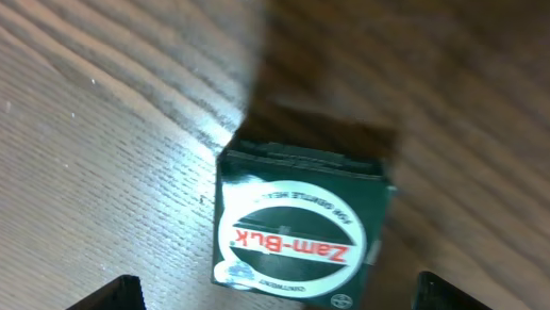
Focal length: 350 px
Q: which is deeper the spot at pixel [388, 45] or the spot at pixel [75, 127]
A: spot at pixel [75, 127]
Q: which is deeper the spot at pixel [406, 188] or the spot at pixel [512, 47]
A: spot at pixel [406, 188]
Q: Report the depth value at the spot at pixel [146, 67]. Report lengths in millimeters.
A: 138
Q: Tell me how far it is between the spot at pixel [512, 47] and the green Zam-Buk box @ [297, 232]. Report lengths in millimeters.
A: 99
Q: Find the depth of the green Zam-Buk box @ [297, 232]. Report lengths in millimeters.
A: 128
Q: Estimate how far from the lens the spot at pixel [55, 14] is. Report lengths in millimeters.
A: 134
Q: Any idea how far the spot at pixel [146, 67] is from the spot at pixel [55, 14], in millimeters?
A: 39
Q: Please compute the straight-line distance between the spot at pixel [75, 127] and the spot at pixel [427, 153]. Report lengths in millimeters.
A: 151
